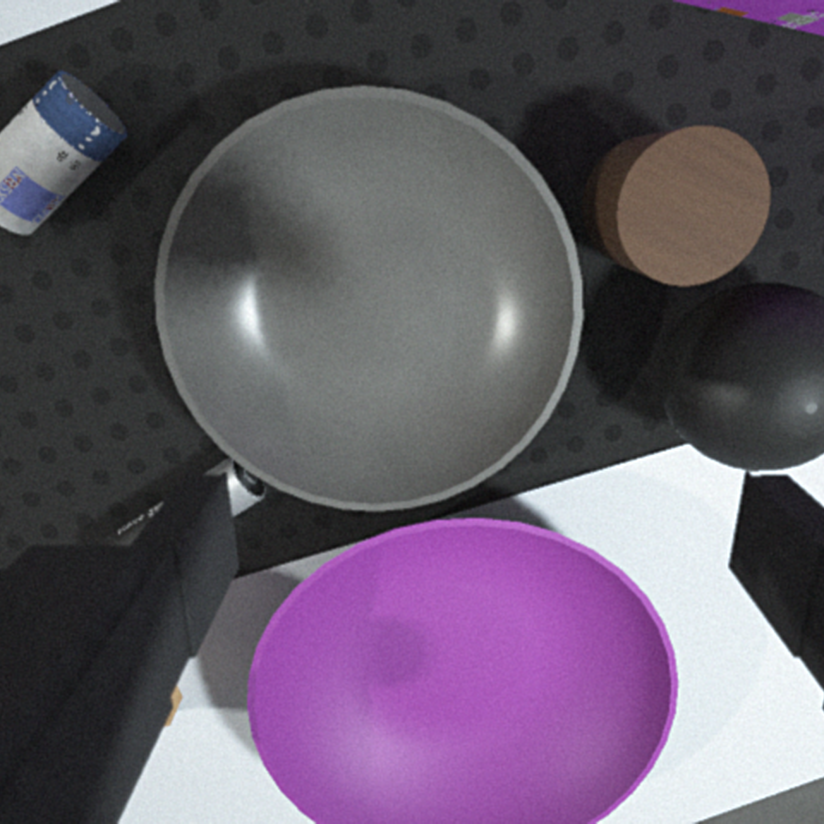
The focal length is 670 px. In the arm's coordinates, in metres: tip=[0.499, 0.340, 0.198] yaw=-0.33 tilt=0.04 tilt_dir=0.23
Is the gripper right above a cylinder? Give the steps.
Cylinder: at (678, 203)
Where the gripper would land: (447, 354)
Offset right in the picture ≈ 0.069 m
Offset up in the picture ≈ 0.057 m
Picture right, in the arm's axes = (cos(yaw), sin(yaw)) = (cos(-0.33), sin(-0.33)) = (0.946, -0.324)
Picture up, in the arm's axes = (-sin(yaw), cos(yaw)) = (0.324, 0.946)
Move = offset right * picture right + offset up * picture up = 0.069 * (0.946, -0.324) + 0.057 * (0.324, 0.946) = (0.084, 0.032) m
Target = tip + move = (0.499, 0.340) + (0.084, 0.032) = (0.583, 0.372) m
Length of the move = sqrt(0.084^2 + 0.032^2) = 0.090 m
Lined up (within 0.02 m)? 0.090 >= 0.02, so no
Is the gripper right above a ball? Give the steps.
Ball: at (764, 376)
Where the gripper would land: (447, 354)
Offset right in the picture ≈ 0.095 m
Offset up in the picture ≈ 0.006 m (measured in the arm's xy plane; from this camera angle, the point appears below the landing spot)
Picture right, in the arm's axes = (cos(yaw), sin(yaw)) = (cos(-0.33), sin(-0.33)) = (0.946, -0.324)
Picture up, in the arm's axes = (-sin(yaw), cos(yaw)) = (0.324, 0.946)
Move = offset right * picture right + offset up * picture up = 0.095 * (0.946, -0.324) + 0.006 * (0.324, 0.946) = (0.092, -0.025) m
Target = tip + move = (0.499, 0.340) + (0.092, -0.025) = (0.591, 0.315) m
Length of the move = sqrt(0.092^2 + (-0.025)^2) = 0.095 m
Lined up (within 0.02 m)? 0.095 >= 0.02, so no
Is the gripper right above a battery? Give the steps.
Battery: at (42, 155)
Where the gripper would land: (447, 354)
Offset right in the picture ≈ -0.131 m
Offset up in the picture ≈ 0.074 m
Picture right, in the arm's axes = (cos(yaw), sin(yaw)) = (cos(-0.33), sin(-0.33)) = (0.946, -0.324)
Picture up, in the arm's axes = (-sin(yaw), cos(yaw)) = (0.324, 0.946)
Move = offset right * picture right + offset up * picture up = -0.131 * (0.946, -0.324) + 0.074 * (0.324, 0.946) = (-0.100, 0.112) m
Target = tip + move = (0.499, 0.340) + (-0.100, 0.112) = (0.399, 0.452) m
Length of the move = sqrt((-0.100)^2 + 0.112^2) = 0.150 m
Lined up (within 0.02 m)? 0.150 >= 0.02, so no
